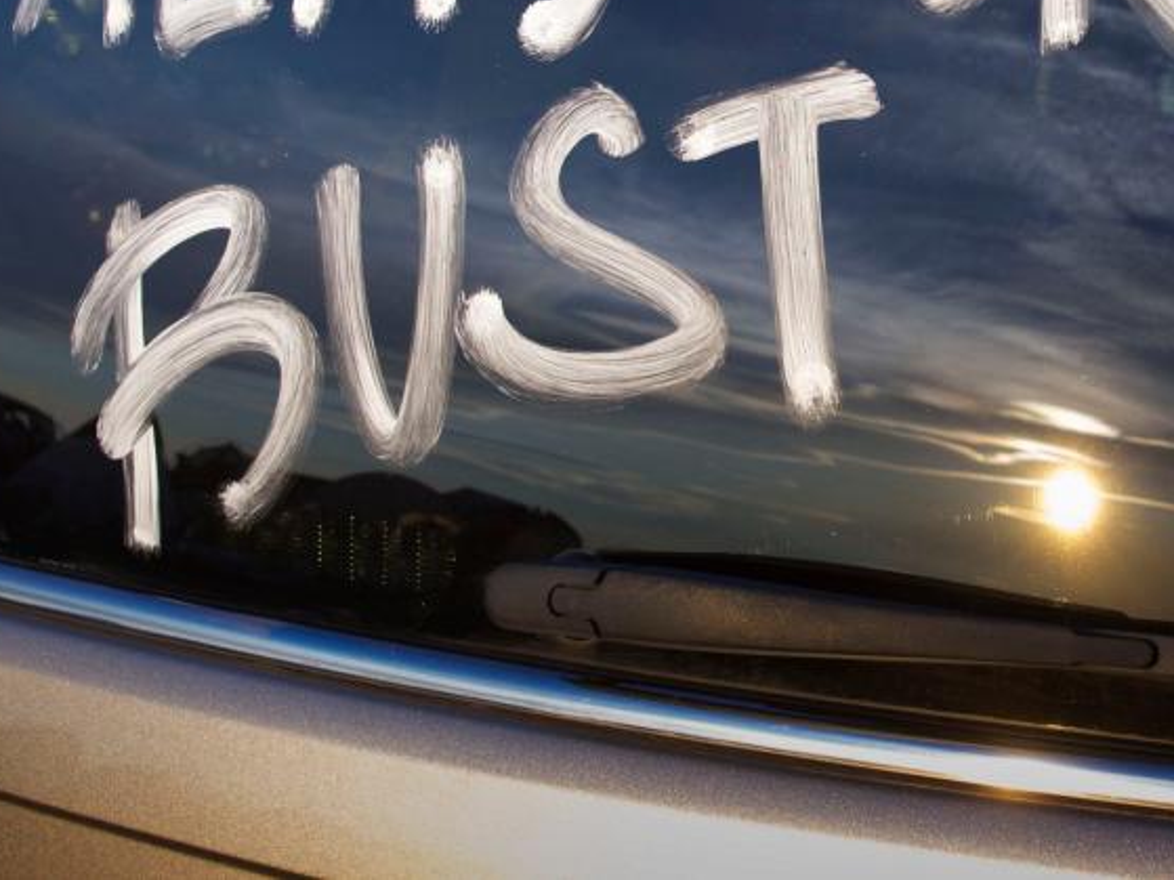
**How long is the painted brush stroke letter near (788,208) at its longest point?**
roughly 13.8 cm

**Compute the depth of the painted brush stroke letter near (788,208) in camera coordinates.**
roughly 98.6 cm

